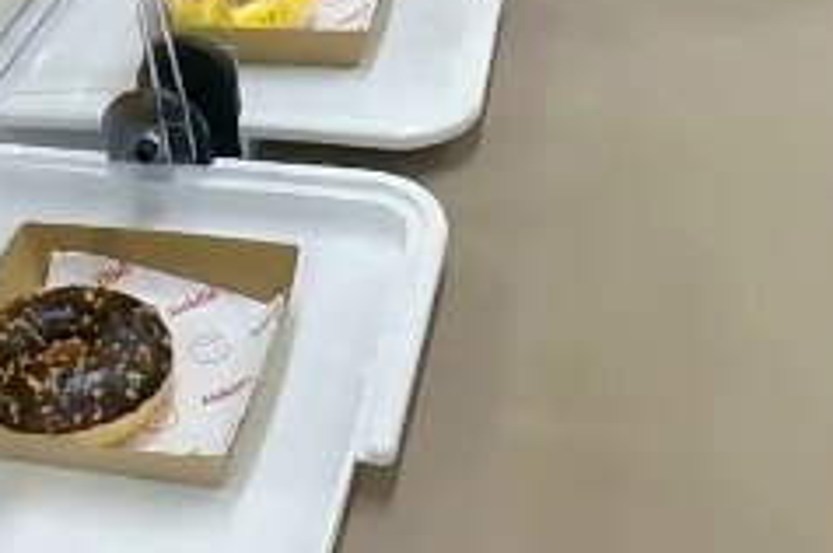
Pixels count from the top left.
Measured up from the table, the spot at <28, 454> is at 2.0 centimeters.
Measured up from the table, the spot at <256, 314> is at 1.5 centimeters.
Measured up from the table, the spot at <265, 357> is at 1.8 centimeters.
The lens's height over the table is 41.6 centimeters.
